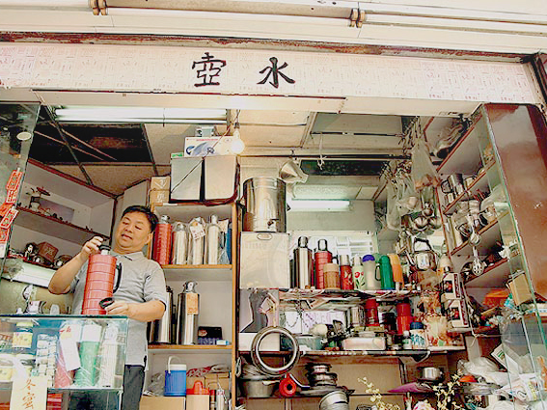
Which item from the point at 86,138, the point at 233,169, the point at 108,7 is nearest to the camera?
the point at 108,7

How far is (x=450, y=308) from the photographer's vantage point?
3.73m

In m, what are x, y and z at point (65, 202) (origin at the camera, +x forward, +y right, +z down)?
(5.33, -2.41, -0.03)

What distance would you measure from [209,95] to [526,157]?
6.34 feet

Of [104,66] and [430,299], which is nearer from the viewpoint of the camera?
[104,66]

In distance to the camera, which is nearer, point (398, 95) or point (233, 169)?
point (398, 95)

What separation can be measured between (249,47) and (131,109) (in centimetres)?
159

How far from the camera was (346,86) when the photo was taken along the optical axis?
2884 mm

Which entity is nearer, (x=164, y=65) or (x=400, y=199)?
(x=164, y=65)

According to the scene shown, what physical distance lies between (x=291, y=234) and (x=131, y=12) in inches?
118

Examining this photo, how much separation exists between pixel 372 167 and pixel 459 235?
1512 mm

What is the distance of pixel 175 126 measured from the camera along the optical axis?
4328 millimetres

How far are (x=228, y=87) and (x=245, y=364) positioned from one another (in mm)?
2226

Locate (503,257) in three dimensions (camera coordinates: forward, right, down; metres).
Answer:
(3.21, 1.56, 0.36)

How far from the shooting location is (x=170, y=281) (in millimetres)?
3836

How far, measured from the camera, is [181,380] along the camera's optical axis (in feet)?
10.5

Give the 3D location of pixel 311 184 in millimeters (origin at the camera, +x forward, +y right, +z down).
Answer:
(5319, 428, -231)

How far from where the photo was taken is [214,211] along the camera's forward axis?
3898 millimetres

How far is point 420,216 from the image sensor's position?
4379 mm

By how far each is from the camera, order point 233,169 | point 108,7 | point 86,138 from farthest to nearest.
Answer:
point 86,138 → point 233,169 → point 108,7

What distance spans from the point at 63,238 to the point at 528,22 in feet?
15.8

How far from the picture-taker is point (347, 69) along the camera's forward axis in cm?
294

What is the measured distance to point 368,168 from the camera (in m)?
5.15
